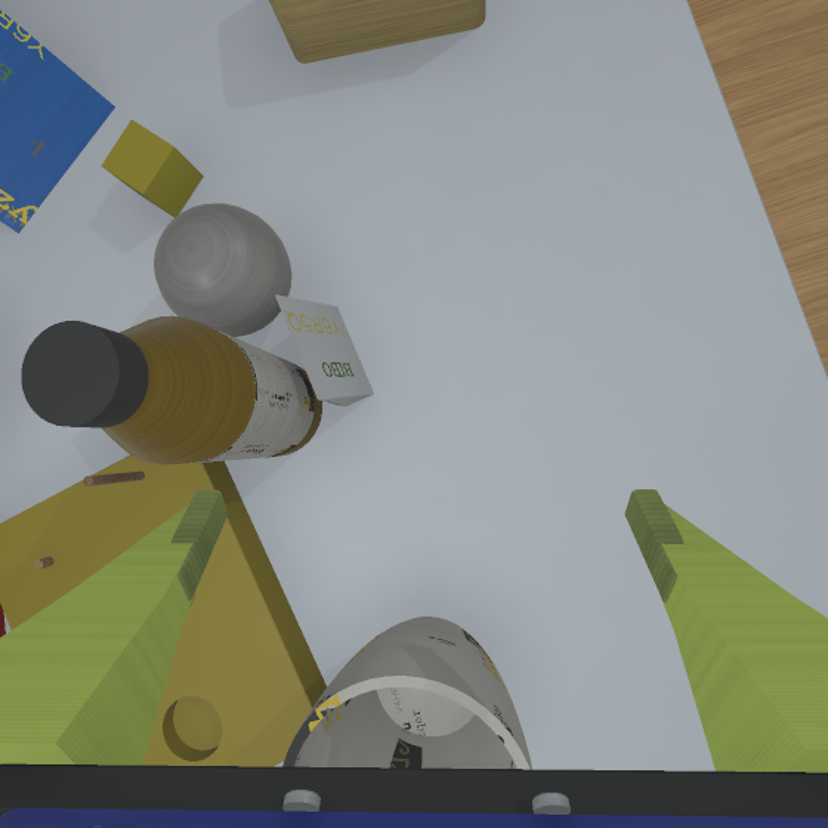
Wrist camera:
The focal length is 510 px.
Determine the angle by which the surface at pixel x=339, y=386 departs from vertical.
Around 20°
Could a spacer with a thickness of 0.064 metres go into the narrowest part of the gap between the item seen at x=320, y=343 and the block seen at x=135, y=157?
Yes
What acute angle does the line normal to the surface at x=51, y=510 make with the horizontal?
Around 90°
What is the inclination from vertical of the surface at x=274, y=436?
Around 0°
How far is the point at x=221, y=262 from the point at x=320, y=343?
Around 0.059 metres
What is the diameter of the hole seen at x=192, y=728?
Around 0.033 metres
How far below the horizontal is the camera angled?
Around 83°
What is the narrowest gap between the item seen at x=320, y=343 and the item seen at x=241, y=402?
Around 0.010 metres
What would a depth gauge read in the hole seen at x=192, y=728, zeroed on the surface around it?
Around 0.010 metres
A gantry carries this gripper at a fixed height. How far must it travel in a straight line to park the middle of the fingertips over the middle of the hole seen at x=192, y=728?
Around 0.187 metres
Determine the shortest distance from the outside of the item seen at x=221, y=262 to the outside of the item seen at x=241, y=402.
Around 0.009 metres
